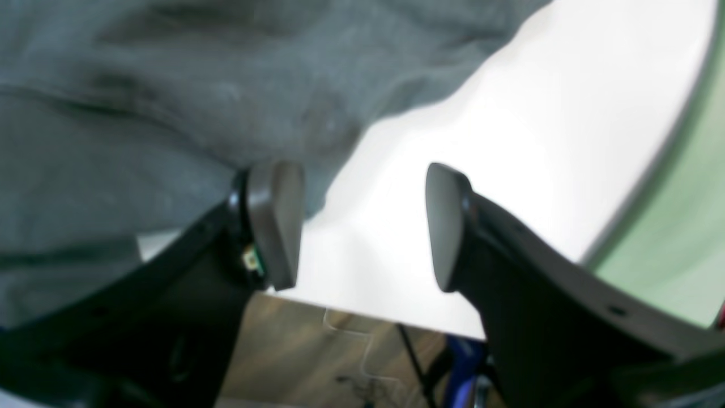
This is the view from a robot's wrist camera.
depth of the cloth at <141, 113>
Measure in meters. around 0.127 meters
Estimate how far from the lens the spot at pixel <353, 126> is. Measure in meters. around 0.143 meters
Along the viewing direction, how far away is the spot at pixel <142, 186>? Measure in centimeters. around 13.6 centimeters
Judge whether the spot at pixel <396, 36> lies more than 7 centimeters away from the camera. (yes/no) yes
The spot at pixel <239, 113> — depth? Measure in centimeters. around 13.3 centimeters
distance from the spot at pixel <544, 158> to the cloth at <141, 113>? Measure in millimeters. around 211 millimeters
